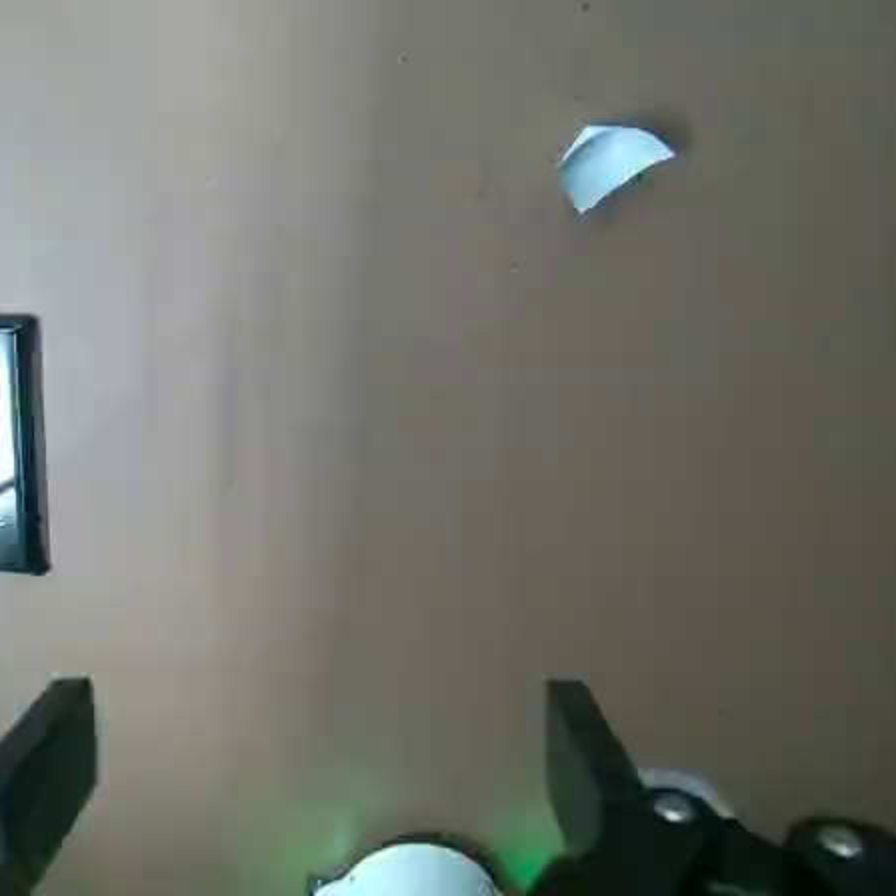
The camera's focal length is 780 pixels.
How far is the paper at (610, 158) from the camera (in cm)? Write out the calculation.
Actual size ≈ 4.7 cm
Endpoints: (588, 124), (626, 182)
Size in the image = √((626 - 588)² + (182 - 124)²) = 69 px
Depth = focal length × actual size / size in the image = 780 × 4.7 / 69 = 53.1 cm
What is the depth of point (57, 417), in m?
0.589
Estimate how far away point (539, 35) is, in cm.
50.6
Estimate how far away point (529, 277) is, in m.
0.549
